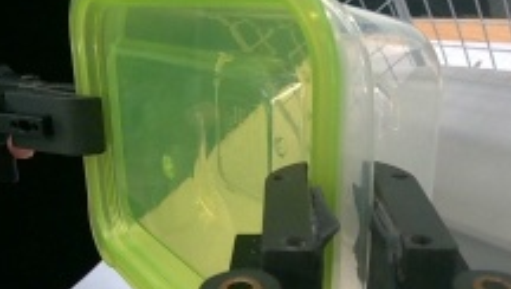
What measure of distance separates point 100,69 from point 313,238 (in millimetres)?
177

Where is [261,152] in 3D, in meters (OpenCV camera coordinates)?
(0.002, 0.003, 0.180)

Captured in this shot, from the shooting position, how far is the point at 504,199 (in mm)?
326

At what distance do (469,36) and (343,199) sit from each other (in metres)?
0.450

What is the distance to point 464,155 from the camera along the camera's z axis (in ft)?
1.225

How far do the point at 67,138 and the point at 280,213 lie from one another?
148 millimetres

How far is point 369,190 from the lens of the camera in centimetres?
9.8

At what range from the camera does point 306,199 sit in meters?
0.091

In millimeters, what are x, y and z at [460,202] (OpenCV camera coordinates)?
(142, 40, 345)

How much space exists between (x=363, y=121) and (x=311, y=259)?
0.108 ft

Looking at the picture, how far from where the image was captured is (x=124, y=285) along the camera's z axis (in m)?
0.501

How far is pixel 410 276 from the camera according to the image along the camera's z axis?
7.0 cm

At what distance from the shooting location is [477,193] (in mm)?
343

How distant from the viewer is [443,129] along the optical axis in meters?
0.406

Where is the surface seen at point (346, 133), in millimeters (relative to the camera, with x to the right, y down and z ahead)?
(17, -2, 95)

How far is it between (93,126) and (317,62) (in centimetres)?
15.0

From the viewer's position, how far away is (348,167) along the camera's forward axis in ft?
0.316
